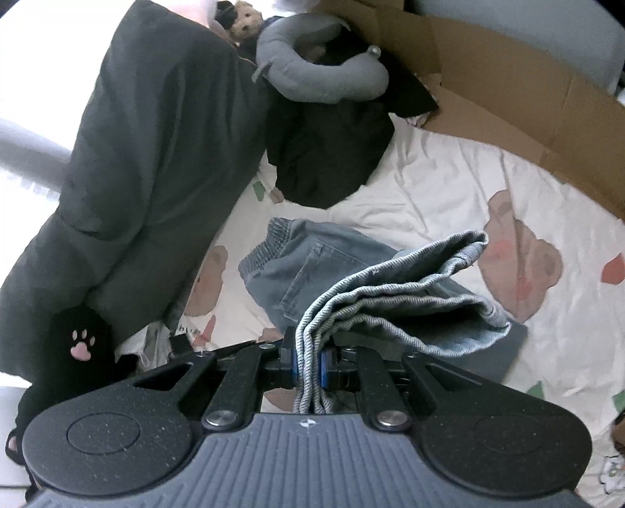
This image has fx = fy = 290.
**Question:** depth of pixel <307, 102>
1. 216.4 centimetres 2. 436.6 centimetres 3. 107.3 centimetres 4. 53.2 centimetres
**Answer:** 4. 53.2 centimetres

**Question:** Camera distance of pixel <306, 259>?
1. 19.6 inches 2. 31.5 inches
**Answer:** 1. 19.6 inches

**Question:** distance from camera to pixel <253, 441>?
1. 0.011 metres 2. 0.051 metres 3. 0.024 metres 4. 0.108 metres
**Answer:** 2. 0.051 metres

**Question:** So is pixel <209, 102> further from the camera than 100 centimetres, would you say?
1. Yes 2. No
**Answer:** 2. No

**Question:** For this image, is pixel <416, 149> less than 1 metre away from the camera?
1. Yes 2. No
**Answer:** 1. Yes

